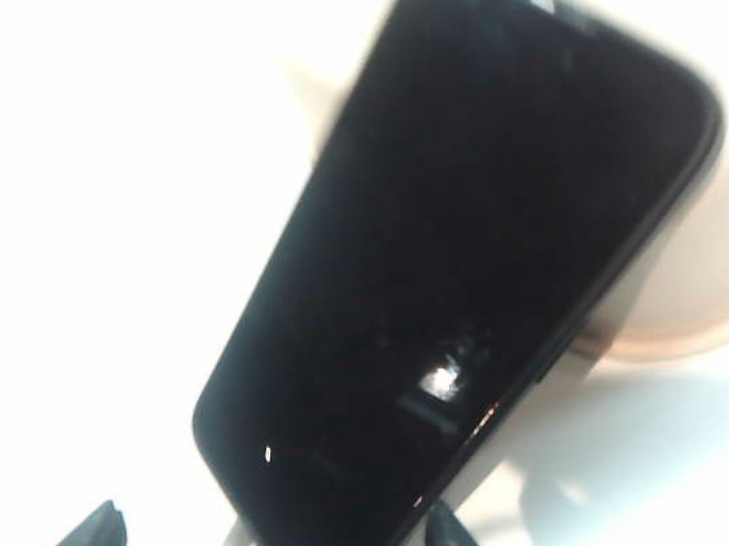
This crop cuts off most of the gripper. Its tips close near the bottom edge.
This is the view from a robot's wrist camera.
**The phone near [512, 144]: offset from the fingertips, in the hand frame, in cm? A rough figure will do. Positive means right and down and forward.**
(4, -4, 6)

